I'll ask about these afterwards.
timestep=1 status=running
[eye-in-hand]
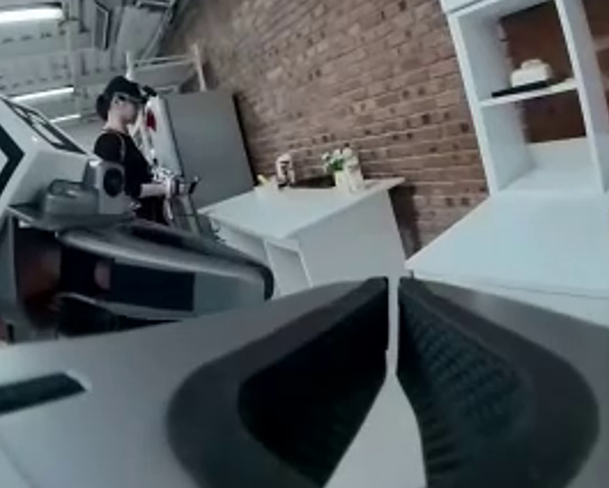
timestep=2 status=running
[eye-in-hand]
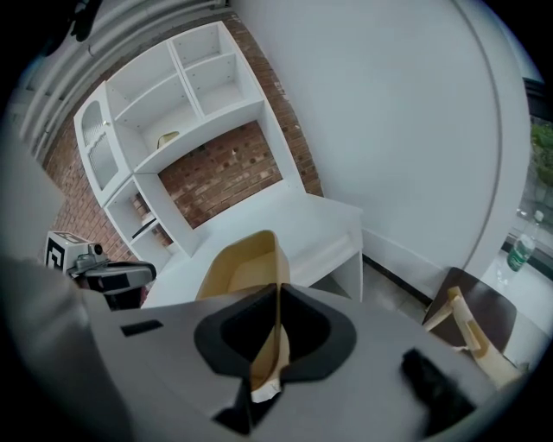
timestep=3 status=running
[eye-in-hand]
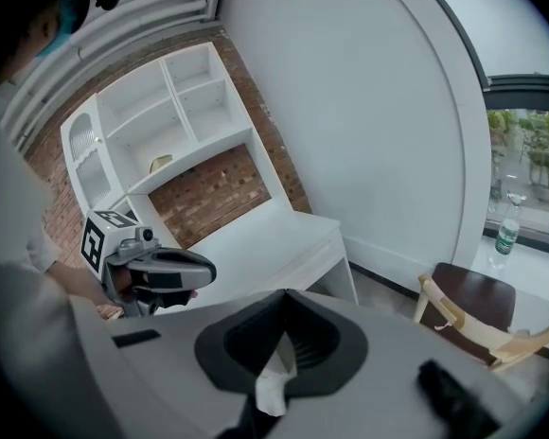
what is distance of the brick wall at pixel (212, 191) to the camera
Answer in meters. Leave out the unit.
0.96

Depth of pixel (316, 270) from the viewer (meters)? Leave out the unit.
0.50

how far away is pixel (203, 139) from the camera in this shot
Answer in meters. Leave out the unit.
0.80

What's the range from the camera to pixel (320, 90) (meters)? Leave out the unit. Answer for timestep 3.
0.56

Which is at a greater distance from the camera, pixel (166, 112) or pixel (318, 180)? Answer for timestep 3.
pixel (318, 180)

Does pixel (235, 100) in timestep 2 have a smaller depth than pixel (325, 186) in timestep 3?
Yes

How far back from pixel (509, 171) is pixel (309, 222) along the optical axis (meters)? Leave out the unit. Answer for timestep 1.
0.52

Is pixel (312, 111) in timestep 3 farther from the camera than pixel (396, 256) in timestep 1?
No

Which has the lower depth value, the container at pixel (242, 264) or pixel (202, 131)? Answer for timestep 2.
container at pixel (242, 264)

